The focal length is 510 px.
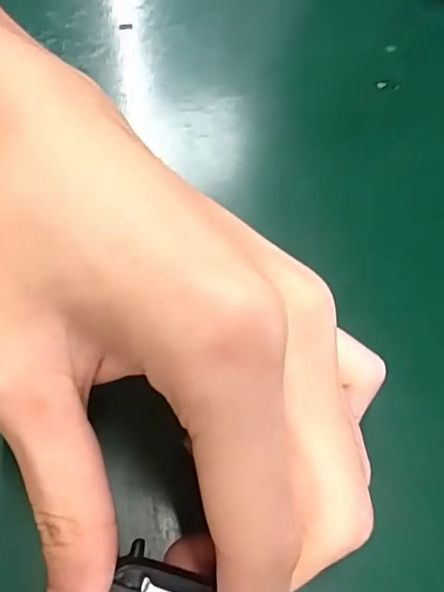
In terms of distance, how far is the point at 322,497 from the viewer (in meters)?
0.116

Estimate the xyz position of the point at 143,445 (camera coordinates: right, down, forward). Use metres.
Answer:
(-0.027, 0.052, 0.169)

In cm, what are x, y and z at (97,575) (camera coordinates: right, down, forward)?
(-2.8, 6.3, 10.6)

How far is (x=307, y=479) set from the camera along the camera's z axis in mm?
116

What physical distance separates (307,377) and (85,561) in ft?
0.211

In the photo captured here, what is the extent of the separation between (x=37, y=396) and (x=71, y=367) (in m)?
0.010

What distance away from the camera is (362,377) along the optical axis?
0.152 meters

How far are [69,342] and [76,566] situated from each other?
0.166 ft

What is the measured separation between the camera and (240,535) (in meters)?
0.099

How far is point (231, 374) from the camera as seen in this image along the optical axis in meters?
0.095

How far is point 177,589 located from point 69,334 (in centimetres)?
6.9

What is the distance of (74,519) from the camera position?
10.9cm

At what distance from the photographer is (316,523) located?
0.115m

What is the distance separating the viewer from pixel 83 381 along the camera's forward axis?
0.118 m

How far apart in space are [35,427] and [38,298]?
30mm

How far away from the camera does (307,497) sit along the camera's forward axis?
11.6 cm

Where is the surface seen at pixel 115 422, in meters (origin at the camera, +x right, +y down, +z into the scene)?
(-0.036, 0.044, 0.167)
